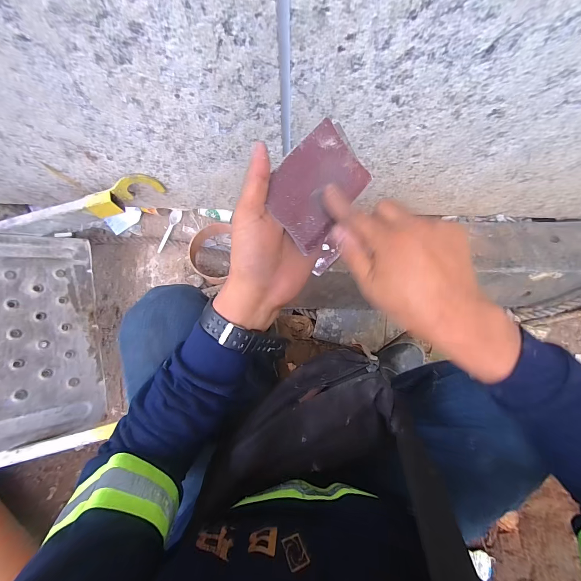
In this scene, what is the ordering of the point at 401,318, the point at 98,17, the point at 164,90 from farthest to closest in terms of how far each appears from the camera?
1. the point at 164,90
2. the point at 98,17
3. the point at 401,318

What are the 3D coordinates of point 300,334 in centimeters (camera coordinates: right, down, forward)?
(2.7, 12.0, 77.3)

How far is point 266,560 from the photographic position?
27.9cm

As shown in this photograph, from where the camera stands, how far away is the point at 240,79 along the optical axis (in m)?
0.350

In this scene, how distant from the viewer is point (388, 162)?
517 mm

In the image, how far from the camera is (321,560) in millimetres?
288

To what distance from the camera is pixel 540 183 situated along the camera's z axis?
1.872 ft

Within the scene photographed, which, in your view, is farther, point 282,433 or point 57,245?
point 57,245

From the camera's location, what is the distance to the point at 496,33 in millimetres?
288

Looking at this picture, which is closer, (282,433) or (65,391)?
(282,433)

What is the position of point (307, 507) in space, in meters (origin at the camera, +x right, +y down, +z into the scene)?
(0.018, 0.231, 0.306)

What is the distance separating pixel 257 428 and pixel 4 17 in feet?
1.584

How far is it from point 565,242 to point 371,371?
2.259 ft

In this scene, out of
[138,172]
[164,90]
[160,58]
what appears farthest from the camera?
[138,172]

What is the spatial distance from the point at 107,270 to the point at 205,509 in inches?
30.08

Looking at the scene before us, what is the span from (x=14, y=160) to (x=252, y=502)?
710 millimetres

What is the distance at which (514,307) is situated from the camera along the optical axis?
76.0 cm

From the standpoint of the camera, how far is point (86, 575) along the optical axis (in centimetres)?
19.1

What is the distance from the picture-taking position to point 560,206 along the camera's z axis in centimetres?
66.9

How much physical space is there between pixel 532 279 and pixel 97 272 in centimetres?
112.1

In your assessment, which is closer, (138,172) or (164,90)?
(164,90)

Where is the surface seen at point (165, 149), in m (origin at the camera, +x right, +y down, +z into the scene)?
(-0.216, -0.244, 0.497)

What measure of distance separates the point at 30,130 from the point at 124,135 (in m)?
0.148
